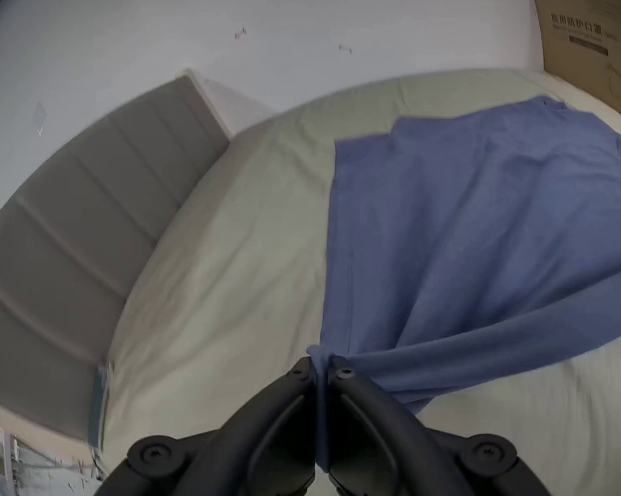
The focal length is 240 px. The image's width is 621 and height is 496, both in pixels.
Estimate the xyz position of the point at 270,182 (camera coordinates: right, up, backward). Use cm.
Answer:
(-8.3, 13.7, -47.8)

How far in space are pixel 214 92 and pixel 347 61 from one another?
0.543 metres

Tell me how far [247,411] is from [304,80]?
0.999 m

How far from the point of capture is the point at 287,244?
12.41 inches

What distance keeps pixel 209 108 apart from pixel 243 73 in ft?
0.682

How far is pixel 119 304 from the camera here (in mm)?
376

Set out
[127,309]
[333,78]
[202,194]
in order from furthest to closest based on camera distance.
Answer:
[333,78], [202,194], [127,309]

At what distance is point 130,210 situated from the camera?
1.479 feet

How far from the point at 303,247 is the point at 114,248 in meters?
0.424

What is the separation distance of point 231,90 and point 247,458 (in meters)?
1.073

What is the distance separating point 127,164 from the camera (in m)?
0.453

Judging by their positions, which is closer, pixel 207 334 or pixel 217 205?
pixel 207 334

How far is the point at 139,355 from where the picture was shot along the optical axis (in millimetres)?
295

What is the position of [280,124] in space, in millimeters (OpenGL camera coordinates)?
(-116, 465, -812)

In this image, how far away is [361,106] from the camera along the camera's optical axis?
641 millimetres

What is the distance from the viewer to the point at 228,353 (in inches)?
9.14

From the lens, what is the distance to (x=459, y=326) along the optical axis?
0.157 metres

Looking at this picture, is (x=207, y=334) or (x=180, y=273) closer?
(x=207, y=334)

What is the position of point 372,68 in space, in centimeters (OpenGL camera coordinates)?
(22.5, 68.7, -71.3)

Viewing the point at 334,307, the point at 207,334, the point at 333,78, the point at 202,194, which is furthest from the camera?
the point at 333,78

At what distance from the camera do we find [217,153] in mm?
828

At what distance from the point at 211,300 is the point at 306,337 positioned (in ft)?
0.547

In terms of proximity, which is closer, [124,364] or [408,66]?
[124,364]
